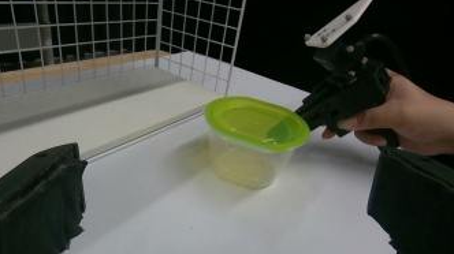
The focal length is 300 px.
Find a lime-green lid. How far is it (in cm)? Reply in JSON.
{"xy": [257, 122], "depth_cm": 33.5}
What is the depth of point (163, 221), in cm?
24.6
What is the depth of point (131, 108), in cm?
38.3
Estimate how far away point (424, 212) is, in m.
0.071
